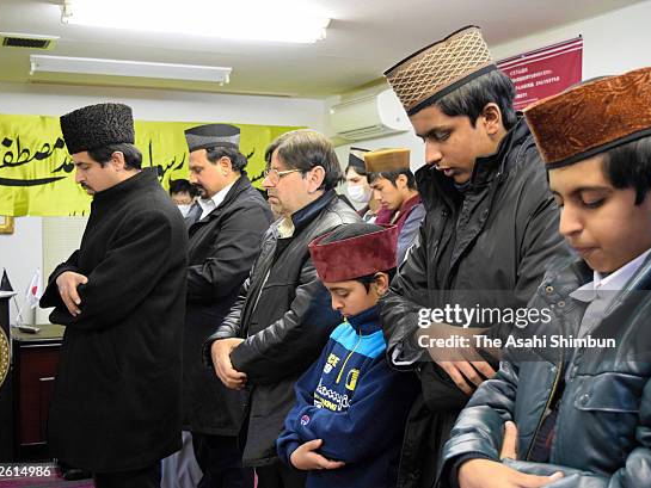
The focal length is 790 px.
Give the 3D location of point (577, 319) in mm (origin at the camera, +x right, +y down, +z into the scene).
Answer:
(348, 104, 1081)

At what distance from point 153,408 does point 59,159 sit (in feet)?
15.5

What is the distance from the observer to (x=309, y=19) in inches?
187

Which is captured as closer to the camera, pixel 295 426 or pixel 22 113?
pixel 295 426

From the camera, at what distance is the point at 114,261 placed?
246 cm

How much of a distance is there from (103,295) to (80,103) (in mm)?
4888

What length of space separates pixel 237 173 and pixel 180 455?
1.24m

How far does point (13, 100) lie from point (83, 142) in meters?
4.45

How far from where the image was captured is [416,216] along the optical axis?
3163 mm

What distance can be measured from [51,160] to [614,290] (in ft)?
20.9

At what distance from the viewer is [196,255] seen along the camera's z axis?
129 inches

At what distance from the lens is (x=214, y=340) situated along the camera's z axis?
2.48 meters

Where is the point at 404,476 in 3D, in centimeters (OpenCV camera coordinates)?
(16, 48, 163)

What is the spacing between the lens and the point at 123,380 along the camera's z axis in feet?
8.22

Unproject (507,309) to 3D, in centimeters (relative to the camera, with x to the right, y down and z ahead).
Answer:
(33, 12, 140)

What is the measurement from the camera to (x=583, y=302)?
1.09 m

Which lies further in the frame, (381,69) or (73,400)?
(381,69)

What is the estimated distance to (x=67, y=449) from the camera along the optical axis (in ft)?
8.26

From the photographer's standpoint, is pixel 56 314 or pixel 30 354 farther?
pixel 30 354

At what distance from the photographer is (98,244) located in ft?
8.48

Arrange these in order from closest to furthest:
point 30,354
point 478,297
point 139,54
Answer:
point 478,297 < point 30,354 < point 139,54

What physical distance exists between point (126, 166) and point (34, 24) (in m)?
2.55

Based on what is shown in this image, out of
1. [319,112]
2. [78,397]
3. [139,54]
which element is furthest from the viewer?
[319,112]
